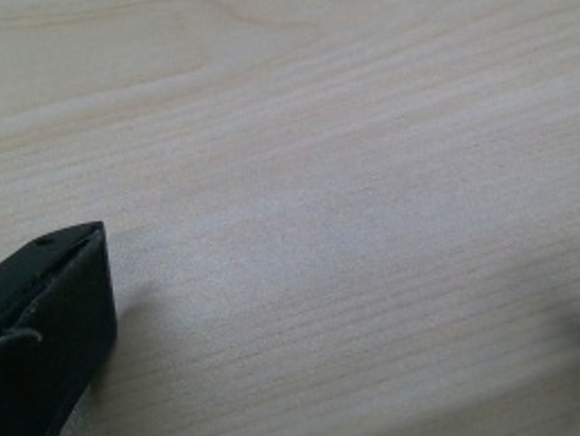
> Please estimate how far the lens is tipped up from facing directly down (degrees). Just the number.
26
